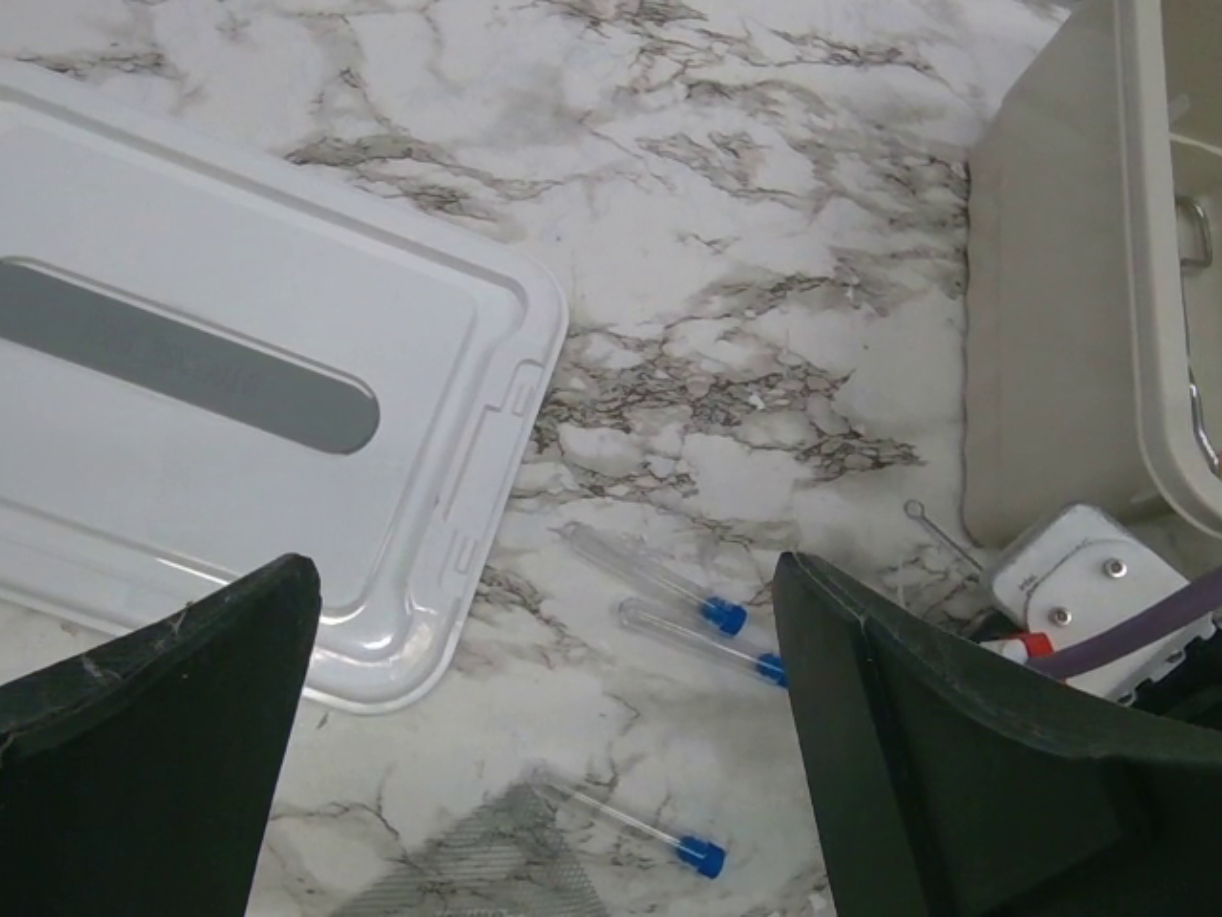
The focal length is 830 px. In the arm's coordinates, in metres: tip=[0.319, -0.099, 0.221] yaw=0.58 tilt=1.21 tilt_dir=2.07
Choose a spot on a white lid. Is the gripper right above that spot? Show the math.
White lid: pixel (0, 449)
Going straight down, the gripper lands at: (461, 675)
Offset right in the picture ≈ -0.180 m
Offset up in the picture ≈ 0.080 m
Picture right, in the arm's axes = (cos(yaw), sin(yaw)) = (cos(0.58), sin(0.58)) = (0.836, 0.548)
Picture up, in the arm's axes = (-sin(yaw), cos(yaw)) = (-0.548, 0.836)
Move = offset right × picture right + offset up × picture up = -0.180 × (0.836, 0.548) + 0.080 × (-0.548, 0.836) = (-0.194, -0.032) m
New position = tip + move = (0.319, -0.099) + (-0.194, -0.032) = (0.125, -0.131) m
Distance to move = √((-0.194)² + (-0.032)²) = 0.197 m
Lined up (within 0.02 m)? 0.197 ≥ 0.02, so no
